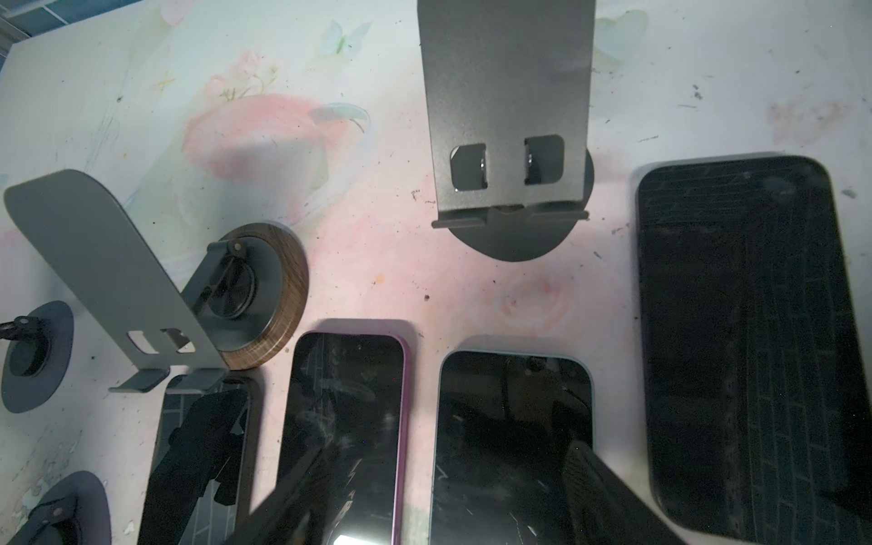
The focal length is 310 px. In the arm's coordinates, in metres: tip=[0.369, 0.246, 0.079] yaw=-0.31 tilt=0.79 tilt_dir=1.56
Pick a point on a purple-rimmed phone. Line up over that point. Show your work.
Purple-rimmed phone: at (346, 411)
Going straight down, the gripper lands at: (473, 430)
Error right in the image: about -0.068 m
Error up in the image: about 0.006 m
Image right, in the arm's axes = (cos(yaw), sin(yaw)) = (cos(-0.31), sin(-0.31)) = (0.952, -0.305)
Image up, in the arm's axes = (-sin(yaw), cos(yaw)) = (0.305, 0.952)
Move = error right * image right + error up * image up = -0.068 * (0.952, -0.305) + 0.006 * (0.305, 0.952) = (-0.063, 0.026) m
New position = tip + move = (0.369, 0.246) + (-0.063, 0.026) = (0.306, 0.272) m
Distance to move = sqrt((-0.063)^2 + 0.026^2) = 0.068 m
Lined up before the move (within 0.02 m)? 0.068 >= 0.02, so no
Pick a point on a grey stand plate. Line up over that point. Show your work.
Grey stand plate: at (119, 260)
Going straight down, the gripper lands at: (473, 430)
Error right in the image: about -0.140 m
Error up in the image: about 0.070 m
Image right, in the arm's axes = (cos(yaw), sin(yaw)) = (cos(-0.31), sin(-0.31)) = (0.952, -0.305)
Image up, in the arm's axes = (-sin(yaw), cos(yaw)) = (0.305, 0.952)
Move = error right * image right + error up * image up = -0.140 * (0.952, -0.305) + 0.070 * (0.305, 0.952) = (-0.112, 0.109) m
New position = tip + move = (0.369, 0.246) + (-0.112, 0.109) = (0.257, 0.355) m
Distance to move = sqrt((-0.112)^2 + 0.109^2) = 0.156 m
Lined up before the move (within 0.02 m)? 0.156 >= 0.02, so no
